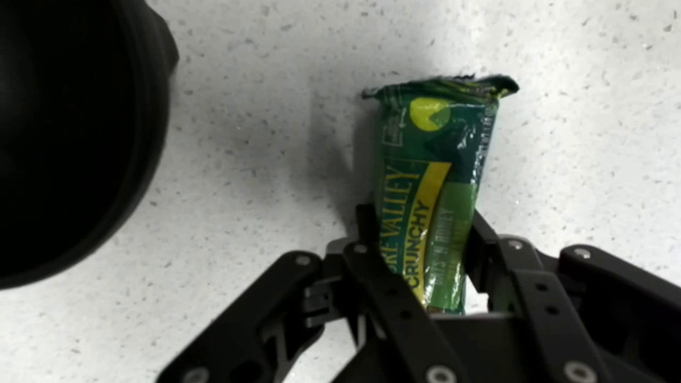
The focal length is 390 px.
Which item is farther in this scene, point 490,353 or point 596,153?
point 596,153

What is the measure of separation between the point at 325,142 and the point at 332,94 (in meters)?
0.020

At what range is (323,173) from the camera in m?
0.167

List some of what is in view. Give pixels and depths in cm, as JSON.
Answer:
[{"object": "green bar", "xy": [430, 197], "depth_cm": 13.6}]

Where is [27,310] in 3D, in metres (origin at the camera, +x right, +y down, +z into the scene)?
(-0.151, 0.059, 0.185)

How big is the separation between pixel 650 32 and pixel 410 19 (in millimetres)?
93

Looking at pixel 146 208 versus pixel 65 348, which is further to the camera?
pixel 65 348

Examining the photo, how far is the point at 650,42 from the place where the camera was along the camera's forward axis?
5.99 inches

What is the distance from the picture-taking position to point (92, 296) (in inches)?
7.22

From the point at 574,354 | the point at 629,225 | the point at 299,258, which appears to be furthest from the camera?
the point at 629,225

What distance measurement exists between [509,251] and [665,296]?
0.038m

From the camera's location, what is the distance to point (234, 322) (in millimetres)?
93

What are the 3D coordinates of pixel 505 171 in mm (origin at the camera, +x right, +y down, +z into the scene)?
(69, -7, 166)

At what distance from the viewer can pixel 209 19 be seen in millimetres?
150

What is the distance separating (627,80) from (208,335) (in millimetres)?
177

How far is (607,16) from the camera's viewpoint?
0.149 m

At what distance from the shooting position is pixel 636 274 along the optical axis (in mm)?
108

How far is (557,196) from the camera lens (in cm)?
17.0
